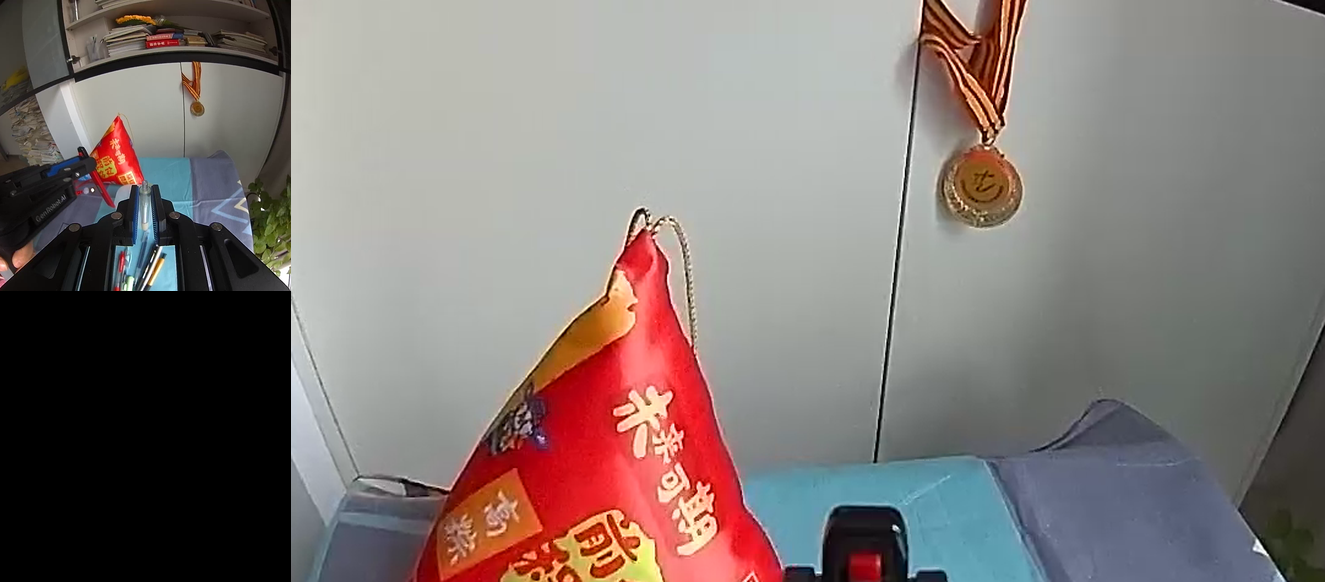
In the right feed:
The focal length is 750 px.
What would you say the width of the medal located at (982, 186) is, in centimetres? Round it. Format: JSON Answer: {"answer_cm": 6}
Is the red pyramid cushion located at (590, 536) farther from the camera than the medal located at (982, 186), or is it the other way around? Format: JSON Answer: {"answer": "medal"}
